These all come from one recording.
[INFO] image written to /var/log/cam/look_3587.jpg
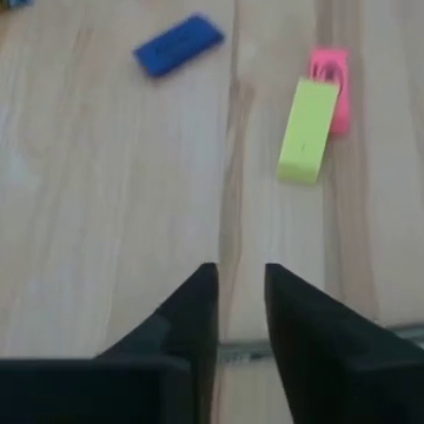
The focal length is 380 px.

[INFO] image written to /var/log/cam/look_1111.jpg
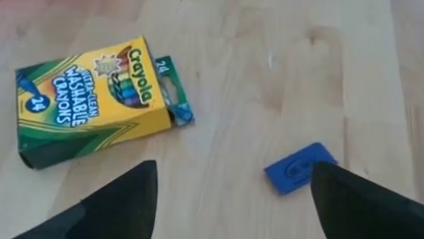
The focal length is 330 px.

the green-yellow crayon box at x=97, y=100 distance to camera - 22.6 centimetres
